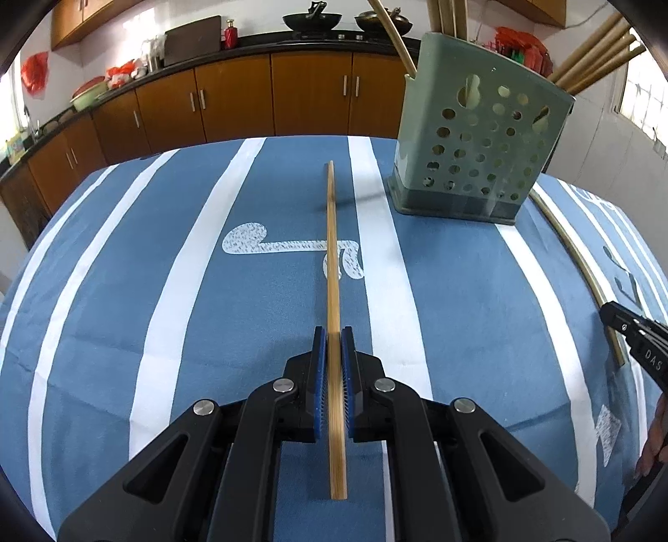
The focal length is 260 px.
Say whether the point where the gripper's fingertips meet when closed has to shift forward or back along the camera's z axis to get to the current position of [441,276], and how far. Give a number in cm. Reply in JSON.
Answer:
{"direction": "forward", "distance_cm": 3.0}

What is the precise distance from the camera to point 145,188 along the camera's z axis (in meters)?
0.226

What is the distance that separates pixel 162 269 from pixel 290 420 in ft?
0.489

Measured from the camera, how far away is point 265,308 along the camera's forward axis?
14.1 cm

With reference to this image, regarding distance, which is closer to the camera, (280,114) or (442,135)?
(442,135)

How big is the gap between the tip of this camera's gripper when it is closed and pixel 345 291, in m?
0.031

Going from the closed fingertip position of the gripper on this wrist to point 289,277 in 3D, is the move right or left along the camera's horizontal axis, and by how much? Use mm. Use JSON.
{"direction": "left", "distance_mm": 26}

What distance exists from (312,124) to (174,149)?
78.4 cm

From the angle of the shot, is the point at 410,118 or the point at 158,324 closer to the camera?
the point at 158,324

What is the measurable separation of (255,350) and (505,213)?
23.3cm

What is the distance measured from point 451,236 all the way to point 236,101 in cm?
127.5

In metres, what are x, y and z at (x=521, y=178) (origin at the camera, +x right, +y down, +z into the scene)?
(0.160, -0.079, 0.165)

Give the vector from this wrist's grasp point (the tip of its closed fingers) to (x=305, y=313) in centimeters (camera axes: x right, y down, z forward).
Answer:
(-1.5, -1.1, 1.0)

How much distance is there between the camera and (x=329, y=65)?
36.06 inches

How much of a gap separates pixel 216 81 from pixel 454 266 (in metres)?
1.324

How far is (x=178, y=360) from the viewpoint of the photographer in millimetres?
116

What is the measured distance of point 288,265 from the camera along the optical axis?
0.530ft

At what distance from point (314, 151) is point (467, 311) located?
0.227 m

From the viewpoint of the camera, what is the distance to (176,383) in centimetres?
10.8

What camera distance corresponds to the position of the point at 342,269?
161 mm

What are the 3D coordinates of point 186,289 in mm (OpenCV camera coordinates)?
(-94, 12, 146)

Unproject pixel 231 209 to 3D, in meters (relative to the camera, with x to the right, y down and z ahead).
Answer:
(-0.084, -0.051, 0.198)

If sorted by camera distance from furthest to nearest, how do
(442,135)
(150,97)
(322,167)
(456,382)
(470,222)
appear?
1. (150,97)
2. (322,167)
3. (470,222)
4. (442,135)
5. (456,382)

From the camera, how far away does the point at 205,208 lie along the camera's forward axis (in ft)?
0.654

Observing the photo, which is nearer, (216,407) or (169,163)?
(216,407)

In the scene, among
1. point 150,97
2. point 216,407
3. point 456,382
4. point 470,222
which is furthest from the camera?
point 150,97

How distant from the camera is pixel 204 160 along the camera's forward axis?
0.259m
